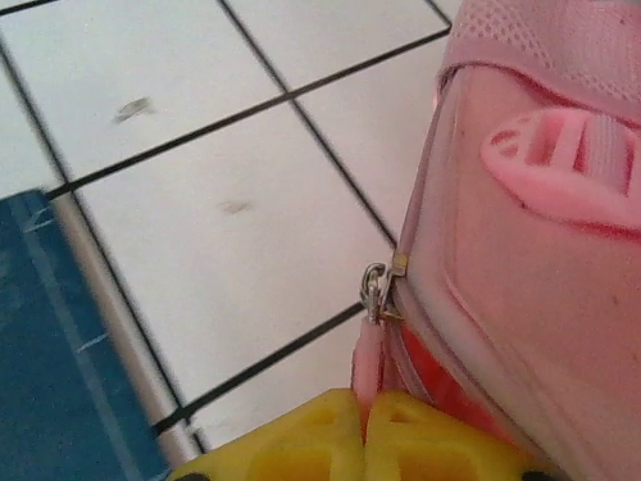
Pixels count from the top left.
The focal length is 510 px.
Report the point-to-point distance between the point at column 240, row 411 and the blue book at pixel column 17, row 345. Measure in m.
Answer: 0.077 m.
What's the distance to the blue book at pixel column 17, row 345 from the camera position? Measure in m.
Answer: 0.173 m.
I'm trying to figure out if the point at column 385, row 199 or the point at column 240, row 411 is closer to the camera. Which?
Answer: The point at column 240, row 411.
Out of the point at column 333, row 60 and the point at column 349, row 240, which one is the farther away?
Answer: The point at column 333, row 60.
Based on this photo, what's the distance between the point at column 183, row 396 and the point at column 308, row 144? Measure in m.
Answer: 0.114 m.
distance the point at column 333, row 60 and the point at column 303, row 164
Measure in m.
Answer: 0.062 m.
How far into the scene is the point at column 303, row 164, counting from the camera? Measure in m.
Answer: 0.218 m.
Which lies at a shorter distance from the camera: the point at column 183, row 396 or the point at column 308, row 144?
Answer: The point at column 183, row 396.
